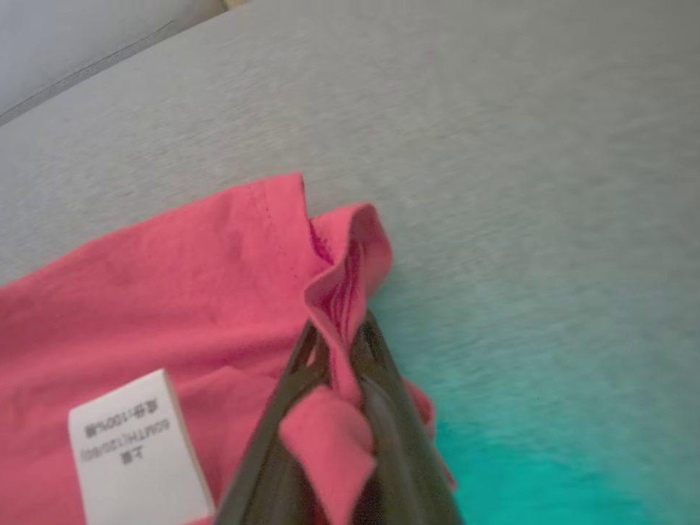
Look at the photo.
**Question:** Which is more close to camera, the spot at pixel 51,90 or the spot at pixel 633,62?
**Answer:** The spot at pixel 633,62.

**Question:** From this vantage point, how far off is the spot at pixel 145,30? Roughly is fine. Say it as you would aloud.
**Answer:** Eighteen inches.

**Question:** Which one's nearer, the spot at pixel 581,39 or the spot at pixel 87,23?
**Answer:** The spot at pixel 581,39.

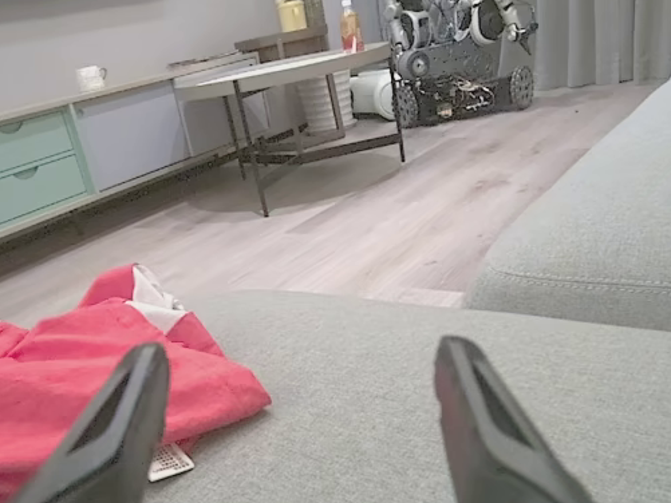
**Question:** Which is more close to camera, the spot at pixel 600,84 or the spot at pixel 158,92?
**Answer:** The spot at pixel 158,92.

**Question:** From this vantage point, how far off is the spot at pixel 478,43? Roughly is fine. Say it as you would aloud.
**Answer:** One hundred thirty-two inches.

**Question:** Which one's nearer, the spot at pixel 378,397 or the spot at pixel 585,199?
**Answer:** The spot at pixel 378,397.

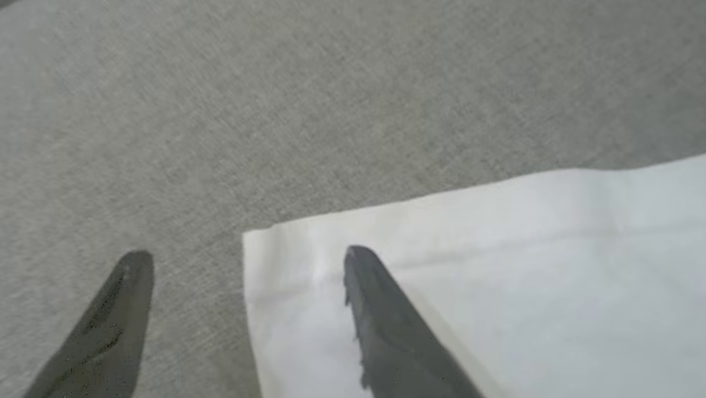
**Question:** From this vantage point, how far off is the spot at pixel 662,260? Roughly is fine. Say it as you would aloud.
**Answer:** Five inches.

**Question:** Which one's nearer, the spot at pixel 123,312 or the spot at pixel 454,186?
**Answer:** The spot at pixel 123,312.

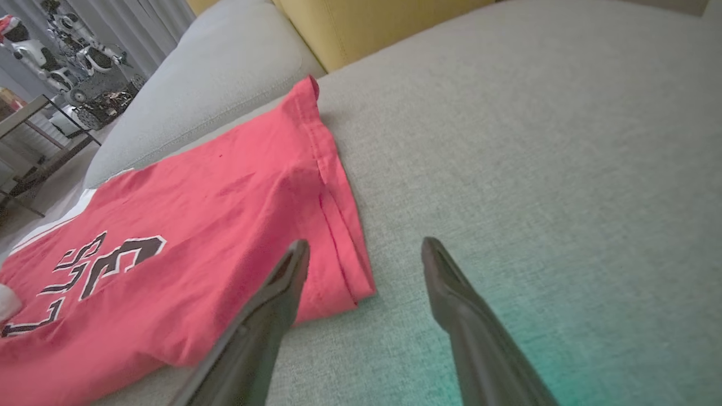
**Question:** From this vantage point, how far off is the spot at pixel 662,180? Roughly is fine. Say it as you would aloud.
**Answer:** Five inches.

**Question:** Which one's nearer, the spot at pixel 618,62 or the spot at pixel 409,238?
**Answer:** The spot at pixel 409,238.

